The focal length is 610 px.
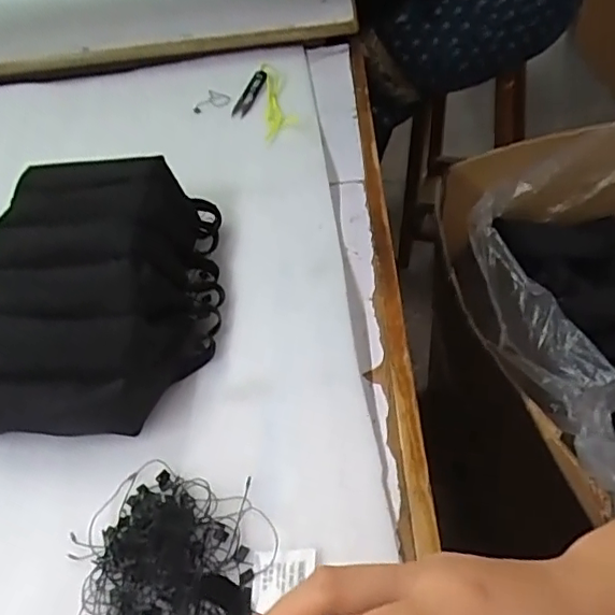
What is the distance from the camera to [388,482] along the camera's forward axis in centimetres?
43.6

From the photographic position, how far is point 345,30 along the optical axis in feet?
2.737

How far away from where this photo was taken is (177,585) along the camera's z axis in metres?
0.392

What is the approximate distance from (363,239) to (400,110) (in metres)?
0.666

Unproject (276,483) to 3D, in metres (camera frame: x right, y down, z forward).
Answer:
(-0.022, 0.127, 0.443)

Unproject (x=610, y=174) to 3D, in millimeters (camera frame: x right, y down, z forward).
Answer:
(503, -221, 1017)

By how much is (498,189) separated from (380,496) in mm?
636

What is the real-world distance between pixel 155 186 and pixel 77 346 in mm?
173

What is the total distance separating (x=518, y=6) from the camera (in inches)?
41.82

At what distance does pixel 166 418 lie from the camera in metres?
0.496

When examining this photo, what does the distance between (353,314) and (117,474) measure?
0.234m

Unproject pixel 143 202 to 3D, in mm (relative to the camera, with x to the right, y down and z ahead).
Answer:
(-146, -93, 544)

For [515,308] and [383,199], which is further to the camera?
[515,308]

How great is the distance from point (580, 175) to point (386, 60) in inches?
14.91

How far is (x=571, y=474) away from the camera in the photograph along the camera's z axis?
2.050 feet

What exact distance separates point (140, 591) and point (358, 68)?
713mm

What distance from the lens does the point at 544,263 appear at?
3.045 feet

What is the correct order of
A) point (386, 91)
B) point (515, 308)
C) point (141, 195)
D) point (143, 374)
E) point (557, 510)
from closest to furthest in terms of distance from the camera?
1. point (143, 374)
2. point (141, 195)
3. point (515, 308)
4. point (386, 91)
5. point (557, 510)

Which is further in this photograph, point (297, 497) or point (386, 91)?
point (386, 91)

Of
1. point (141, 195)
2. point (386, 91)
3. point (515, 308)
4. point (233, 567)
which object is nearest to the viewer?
point (233, 567)

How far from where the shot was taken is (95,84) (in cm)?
81.7

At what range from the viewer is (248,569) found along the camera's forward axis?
0.402 m

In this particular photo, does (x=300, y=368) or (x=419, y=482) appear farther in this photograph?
(x=300, y=368)
